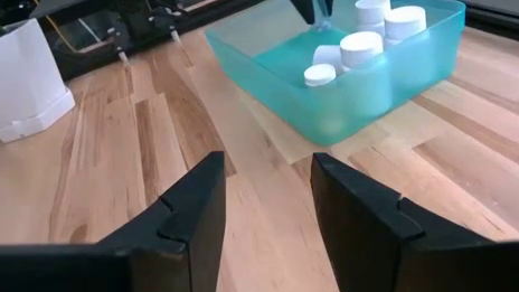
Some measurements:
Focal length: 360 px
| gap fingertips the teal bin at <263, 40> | 44.2 centimeters |
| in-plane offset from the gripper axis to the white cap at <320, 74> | Right 5.8 centimeters, down 3.0 centimeters |
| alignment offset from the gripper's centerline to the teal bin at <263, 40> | Right 2.3 centimeters, down 4.5 centimeters |
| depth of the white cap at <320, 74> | 31.1 centimeters |
